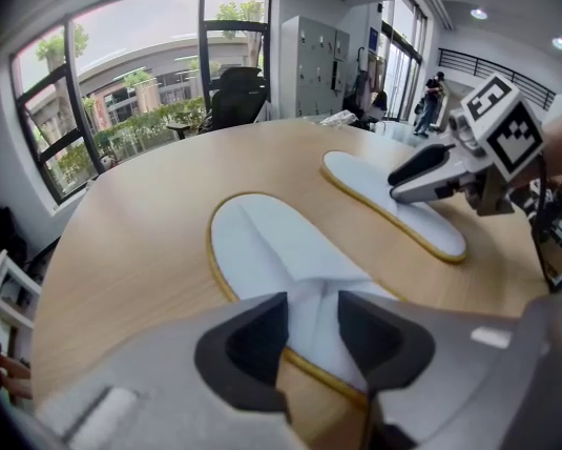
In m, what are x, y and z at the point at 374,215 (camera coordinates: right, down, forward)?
(0.108, -0.011, 0.162)

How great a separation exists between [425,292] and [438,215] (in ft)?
0.42

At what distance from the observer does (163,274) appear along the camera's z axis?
129mm

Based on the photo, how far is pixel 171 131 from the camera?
5.889 feet

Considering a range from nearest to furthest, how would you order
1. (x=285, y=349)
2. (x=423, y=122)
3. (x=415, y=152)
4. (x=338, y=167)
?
1. (x=285, y=349)
2. (x=415, y=152)
3. (x=338, y=167)
4. (x=423, y=122)

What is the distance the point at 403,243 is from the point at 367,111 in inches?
132.13

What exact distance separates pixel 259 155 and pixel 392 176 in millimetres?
253

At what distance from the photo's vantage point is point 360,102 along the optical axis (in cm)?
208.4

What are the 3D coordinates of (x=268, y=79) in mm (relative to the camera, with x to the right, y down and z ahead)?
(-257, -2087, 1768)

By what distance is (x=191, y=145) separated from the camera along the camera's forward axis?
436 millimetres

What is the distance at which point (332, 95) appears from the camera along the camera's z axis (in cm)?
170.2

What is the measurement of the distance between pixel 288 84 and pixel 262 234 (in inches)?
88.04

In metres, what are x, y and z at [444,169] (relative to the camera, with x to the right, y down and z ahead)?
(0.172, -0.057, 0.107)

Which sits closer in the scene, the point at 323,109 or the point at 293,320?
the point at 293,320

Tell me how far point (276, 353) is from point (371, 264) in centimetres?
9.9

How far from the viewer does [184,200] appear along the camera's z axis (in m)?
0.21

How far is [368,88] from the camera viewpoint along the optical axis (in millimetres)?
1912

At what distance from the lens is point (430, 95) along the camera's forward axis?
5.977 ft

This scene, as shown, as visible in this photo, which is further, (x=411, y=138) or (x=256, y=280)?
(x=411, y=138)

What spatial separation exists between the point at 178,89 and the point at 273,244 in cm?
257.4

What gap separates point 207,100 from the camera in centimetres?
166.3

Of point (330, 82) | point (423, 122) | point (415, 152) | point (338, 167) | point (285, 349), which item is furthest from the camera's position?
point (423, 122)

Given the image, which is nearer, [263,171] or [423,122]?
[263,171]
